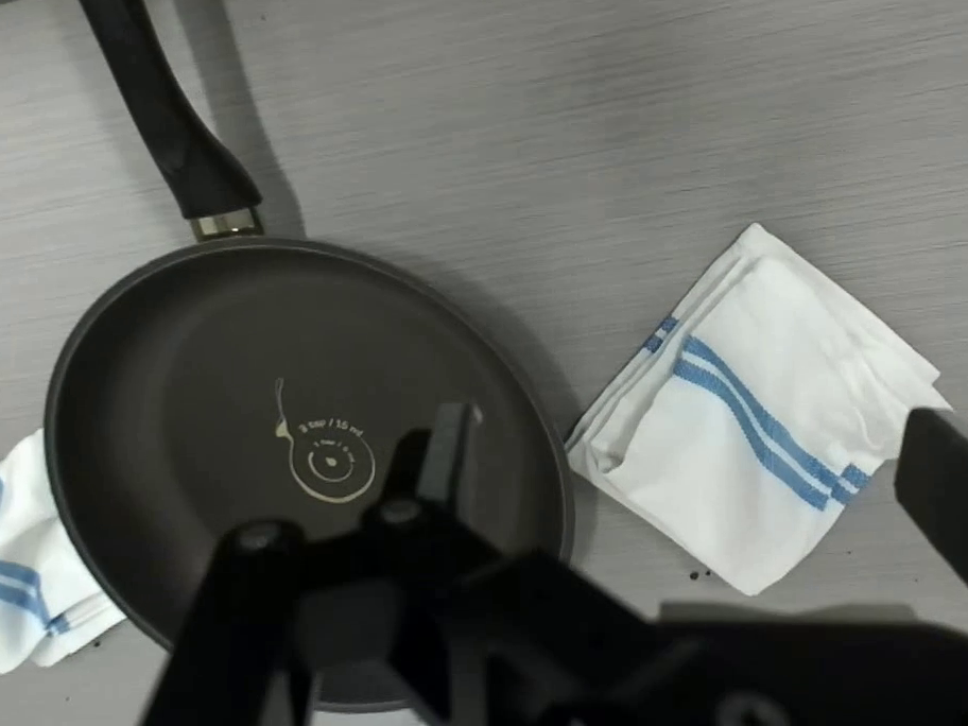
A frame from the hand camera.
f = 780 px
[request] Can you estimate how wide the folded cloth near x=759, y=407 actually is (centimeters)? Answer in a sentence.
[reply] In reality, the folded cloth near x=759, y=407 is 17.6 cm wide.
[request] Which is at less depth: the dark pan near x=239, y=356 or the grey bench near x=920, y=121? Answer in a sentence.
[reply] When the dark pan near x=239, y=356 and the grey bench near x=920, y=121 are compared by distance to the camera, the closer is the grey bench.
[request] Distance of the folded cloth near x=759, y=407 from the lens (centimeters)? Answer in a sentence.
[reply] Looking through the camera, the folded cloth near x=759, y=407 is about 43.4 cm away.
